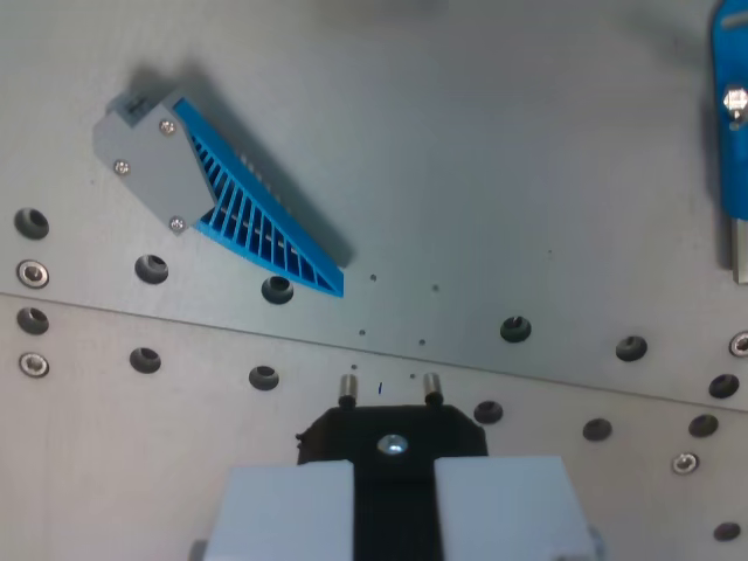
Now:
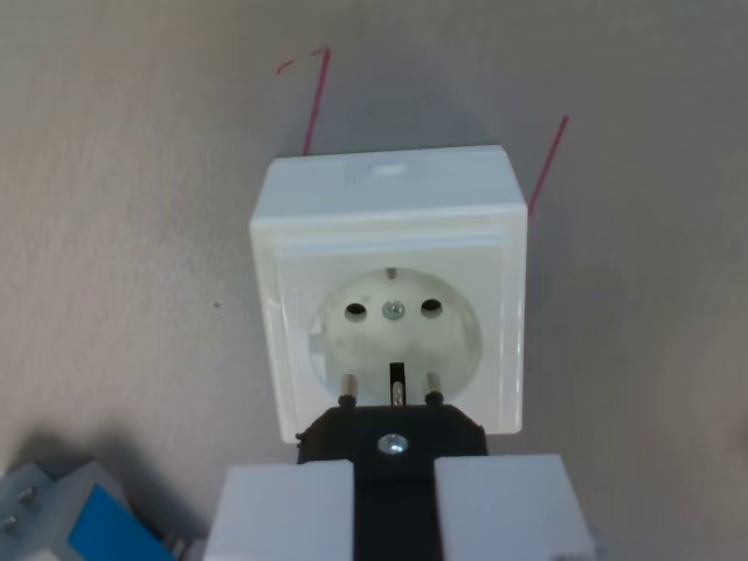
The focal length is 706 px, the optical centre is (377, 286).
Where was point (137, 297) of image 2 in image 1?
out of view
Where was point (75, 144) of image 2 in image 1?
out of view
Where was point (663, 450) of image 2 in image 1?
[563, 41]
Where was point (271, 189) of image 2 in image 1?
out of view
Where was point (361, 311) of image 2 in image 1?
out of view
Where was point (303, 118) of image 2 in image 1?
out of view
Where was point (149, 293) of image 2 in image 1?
out of view
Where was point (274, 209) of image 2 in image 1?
out of view
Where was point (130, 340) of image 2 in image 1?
out of view
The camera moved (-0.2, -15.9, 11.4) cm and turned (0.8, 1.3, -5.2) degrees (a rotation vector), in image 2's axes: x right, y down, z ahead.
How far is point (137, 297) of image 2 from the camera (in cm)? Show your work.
Match in image 1: out of view, so can't triangulate
Estimated depth ≈ 21.0 cm
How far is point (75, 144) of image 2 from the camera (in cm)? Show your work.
Match in image 1: out of view, so can't triangulate
Estimated depth ≈ 19.0 cm
